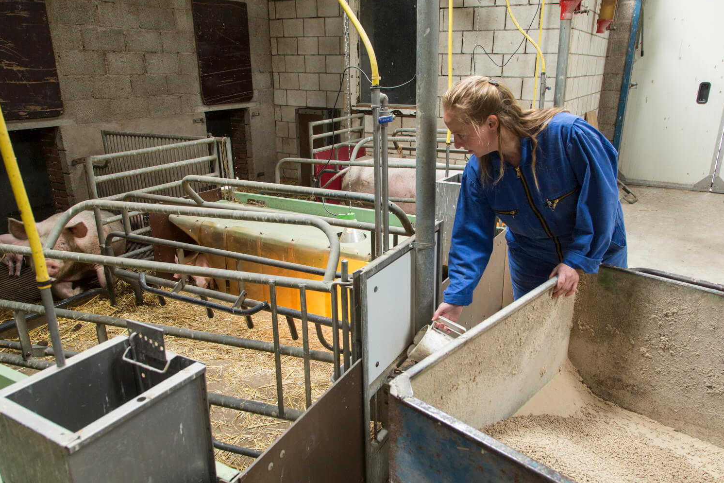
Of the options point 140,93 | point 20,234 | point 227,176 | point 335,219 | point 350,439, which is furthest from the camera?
point 140,93

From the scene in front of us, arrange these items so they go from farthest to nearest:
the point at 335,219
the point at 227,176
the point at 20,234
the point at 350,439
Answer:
the point at 227,176 > the point at 20,234 > the point at 335,219 > the point at 350,439

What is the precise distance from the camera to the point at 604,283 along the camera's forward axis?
1.84m

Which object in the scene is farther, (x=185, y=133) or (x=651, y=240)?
(x=185, y=133)

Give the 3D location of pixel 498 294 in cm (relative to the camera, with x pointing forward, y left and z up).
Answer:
(304, -86, -34)

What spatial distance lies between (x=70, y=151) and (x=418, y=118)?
4953 millimetres

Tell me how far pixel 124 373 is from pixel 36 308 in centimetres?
126

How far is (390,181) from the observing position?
461cm

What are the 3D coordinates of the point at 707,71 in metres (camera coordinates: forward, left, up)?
(6.49, -4.68, 2.30)

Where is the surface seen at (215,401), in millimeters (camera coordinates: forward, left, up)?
(1777, 534, -583)

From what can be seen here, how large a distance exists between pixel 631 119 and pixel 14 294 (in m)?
7.89

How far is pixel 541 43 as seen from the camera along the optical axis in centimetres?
490

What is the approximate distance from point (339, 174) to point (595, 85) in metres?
4.32

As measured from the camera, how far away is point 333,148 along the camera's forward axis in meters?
4.95

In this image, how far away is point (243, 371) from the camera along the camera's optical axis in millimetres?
2938

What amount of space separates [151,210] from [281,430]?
1.26 metres

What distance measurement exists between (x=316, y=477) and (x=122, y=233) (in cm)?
268

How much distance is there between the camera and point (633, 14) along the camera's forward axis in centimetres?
667

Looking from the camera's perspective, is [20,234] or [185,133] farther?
[185,133]

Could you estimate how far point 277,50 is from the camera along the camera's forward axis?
301 inches

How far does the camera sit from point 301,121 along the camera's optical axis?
7528 mm

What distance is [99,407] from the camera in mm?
1043

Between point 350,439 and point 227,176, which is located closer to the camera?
point 350,439
